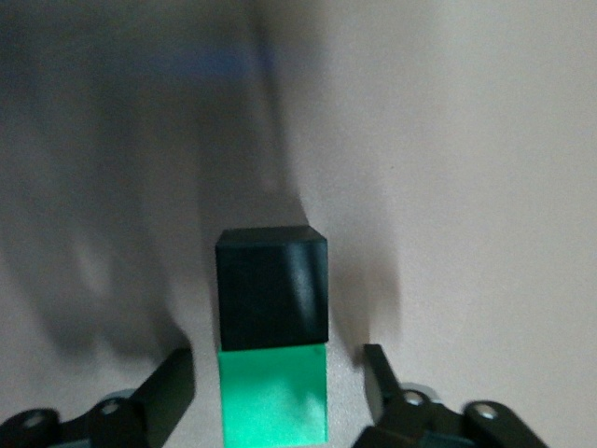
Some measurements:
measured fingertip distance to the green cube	50 mm
